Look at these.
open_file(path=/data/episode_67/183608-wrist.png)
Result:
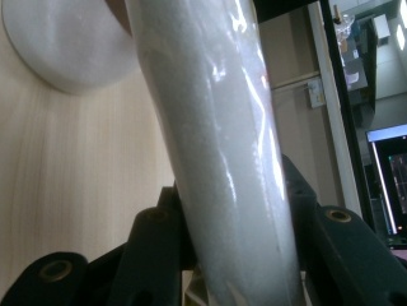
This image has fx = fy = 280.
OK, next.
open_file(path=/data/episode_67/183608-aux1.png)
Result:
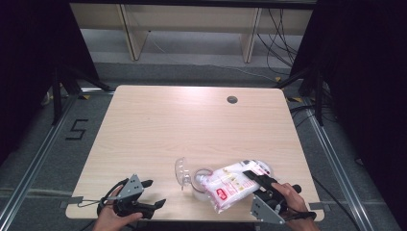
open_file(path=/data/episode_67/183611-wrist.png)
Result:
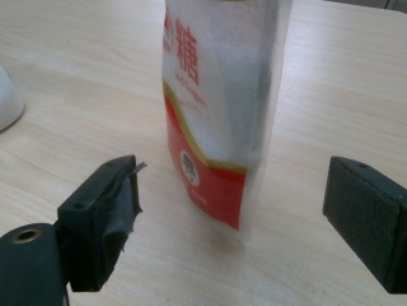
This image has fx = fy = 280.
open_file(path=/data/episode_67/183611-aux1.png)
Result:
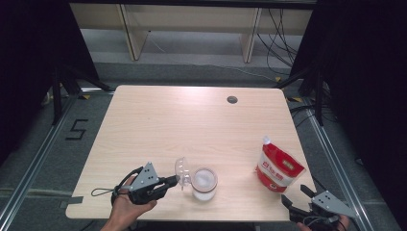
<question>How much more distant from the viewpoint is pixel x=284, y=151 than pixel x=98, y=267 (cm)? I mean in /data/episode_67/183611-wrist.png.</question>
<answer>15.5</answer>
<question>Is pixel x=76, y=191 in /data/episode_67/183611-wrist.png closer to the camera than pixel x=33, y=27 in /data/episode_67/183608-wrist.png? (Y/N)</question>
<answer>Y.</answer>
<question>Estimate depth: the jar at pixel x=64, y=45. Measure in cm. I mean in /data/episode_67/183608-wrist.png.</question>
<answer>15.1</answer>
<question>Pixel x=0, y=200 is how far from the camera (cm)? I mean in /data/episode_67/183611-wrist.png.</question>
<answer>19.3</answer>
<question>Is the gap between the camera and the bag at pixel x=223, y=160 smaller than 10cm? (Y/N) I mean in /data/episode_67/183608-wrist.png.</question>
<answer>Y.</answer>
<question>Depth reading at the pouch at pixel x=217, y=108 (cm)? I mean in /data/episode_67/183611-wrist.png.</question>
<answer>11.4</answer>
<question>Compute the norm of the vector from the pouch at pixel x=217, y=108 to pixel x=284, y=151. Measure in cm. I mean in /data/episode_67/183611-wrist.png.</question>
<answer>12.7</answer>
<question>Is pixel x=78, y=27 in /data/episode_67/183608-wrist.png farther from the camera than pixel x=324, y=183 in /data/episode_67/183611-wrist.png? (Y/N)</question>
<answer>N.</answer>
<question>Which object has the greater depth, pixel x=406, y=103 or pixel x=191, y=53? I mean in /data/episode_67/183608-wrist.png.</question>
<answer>pixel x=406, y=103</answer>
